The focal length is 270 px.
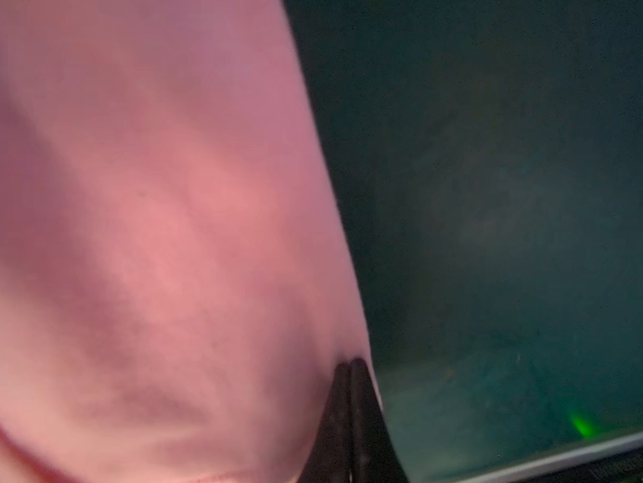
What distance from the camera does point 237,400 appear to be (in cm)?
8.8

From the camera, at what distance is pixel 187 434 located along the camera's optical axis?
0.090 m

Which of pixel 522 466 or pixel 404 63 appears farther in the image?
pixel 522 466

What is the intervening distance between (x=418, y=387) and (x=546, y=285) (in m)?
0.059

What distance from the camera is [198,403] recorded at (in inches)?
3.42

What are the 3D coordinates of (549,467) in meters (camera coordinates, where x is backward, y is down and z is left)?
(-0.136, 0.109, -0.119)

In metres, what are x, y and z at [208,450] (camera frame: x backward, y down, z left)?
(-0.094, 0.063, 0.036)

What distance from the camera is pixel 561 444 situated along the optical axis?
12.8cm

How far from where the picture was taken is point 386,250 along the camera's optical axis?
81 millimetres

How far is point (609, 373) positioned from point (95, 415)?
0.637 feet

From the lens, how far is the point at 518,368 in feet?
0.347

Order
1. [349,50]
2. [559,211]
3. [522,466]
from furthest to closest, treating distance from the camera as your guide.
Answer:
[522,466] → [559,211] → [349,50]

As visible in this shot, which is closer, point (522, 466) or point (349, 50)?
point (349, 50)

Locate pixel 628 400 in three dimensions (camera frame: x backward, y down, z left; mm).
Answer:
(-122, 72, -149)

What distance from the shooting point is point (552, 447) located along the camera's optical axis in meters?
0.128

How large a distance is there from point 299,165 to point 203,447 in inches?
3.52

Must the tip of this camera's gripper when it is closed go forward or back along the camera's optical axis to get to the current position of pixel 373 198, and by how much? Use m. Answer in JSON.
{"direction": "back", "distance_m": 0.022}

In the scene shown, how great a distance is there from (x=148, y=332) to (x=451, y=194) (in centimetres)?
9.0

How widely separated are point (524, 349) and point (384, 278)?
70 mm

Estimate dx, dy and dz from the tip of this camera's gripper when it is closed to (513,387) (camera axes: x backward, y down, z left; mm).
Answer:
(-13, 11, -74)

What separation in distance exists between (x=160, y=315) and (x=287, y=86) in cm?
6.3

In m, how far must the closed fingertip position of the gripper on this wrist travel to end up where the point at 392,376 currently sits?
0.020

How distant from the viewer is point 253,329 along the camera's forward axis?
0.265 feet

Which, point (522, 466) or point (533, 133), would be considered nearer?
point (533, 133)

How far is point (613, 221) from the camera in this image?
8.5 cm

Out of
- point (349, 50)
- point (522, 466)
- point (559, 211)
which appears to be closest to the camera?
point (349, 50)

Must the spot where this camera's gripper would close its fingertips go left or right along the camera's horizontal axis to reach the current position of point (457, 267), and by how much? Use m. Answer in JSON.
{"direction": "right", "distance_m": 0.038}
